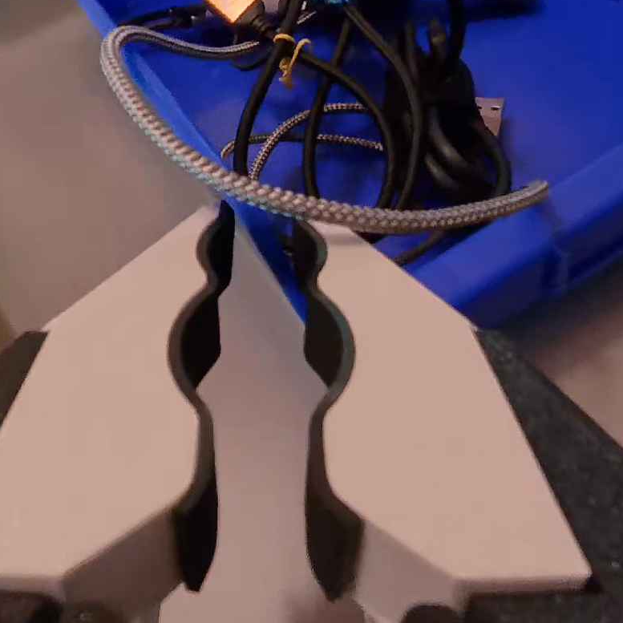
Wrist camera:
The distance from the camera to the surface at (375, 164) is 24 cm.
Straight-line distance, the surface at (146, 576) to the surface at (375, 164): 19 cm.
Of the surface at (420, 329) and the surface at (358, 224), the lower depth value goes to the surface at (420, 329).
